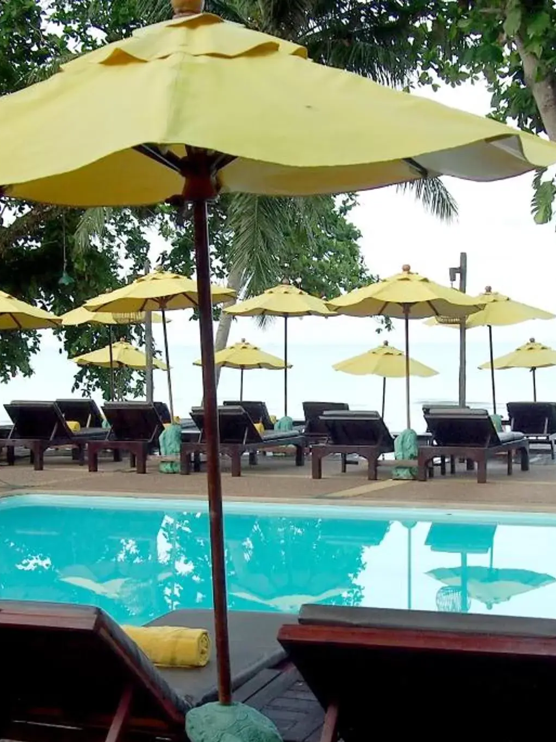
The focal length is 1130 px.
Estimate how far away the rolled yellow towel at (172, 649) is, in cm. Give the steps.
Edge pixels: (127, 635), (210, 636)
Real span ≈ 24.7 cm
Span in pixels = √((210 − 127)² + (636 − 635)²) = 83 px
Depth = focal length × real span / span in pixels = 1130 × 24.7 / 83 = 336.3 cm
